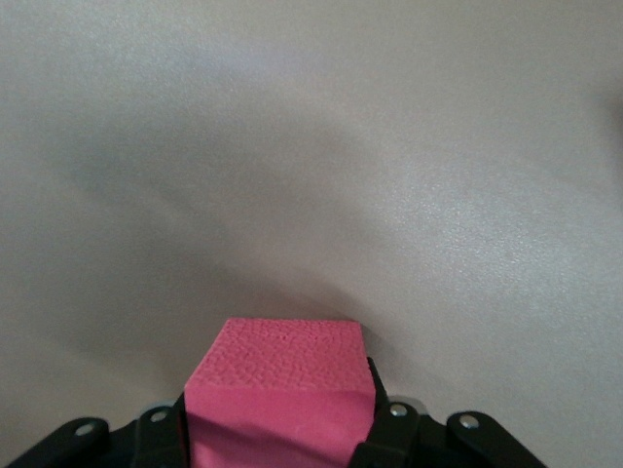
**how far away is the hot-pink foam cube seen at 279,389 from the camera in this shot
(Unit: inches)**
About 4.4 in from the camera.

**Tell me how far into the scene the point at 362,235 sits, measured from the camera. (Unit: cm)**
Close to 16.3 cm.

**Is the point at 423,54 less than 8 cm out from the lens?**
Nope

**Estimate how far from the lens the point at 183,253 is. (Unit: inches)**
That's 6.6 in.

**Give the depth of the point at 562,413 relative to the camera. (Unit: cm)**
Approximately 16.9 cm.

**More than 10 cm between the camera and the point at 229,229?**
Yep

